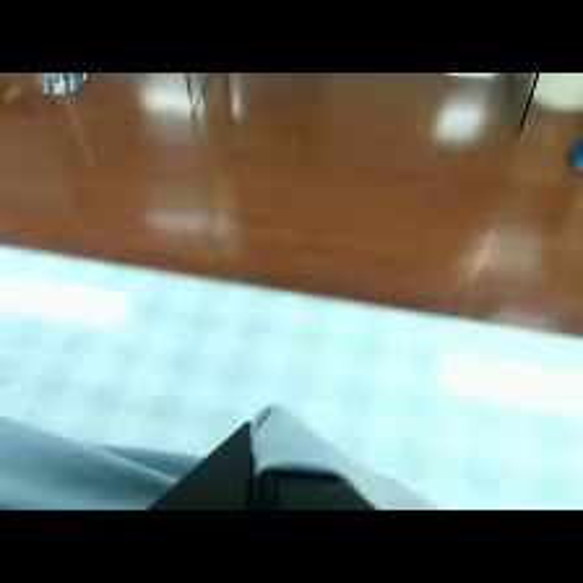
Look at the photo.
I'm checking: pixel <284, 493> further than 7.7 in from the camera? No.
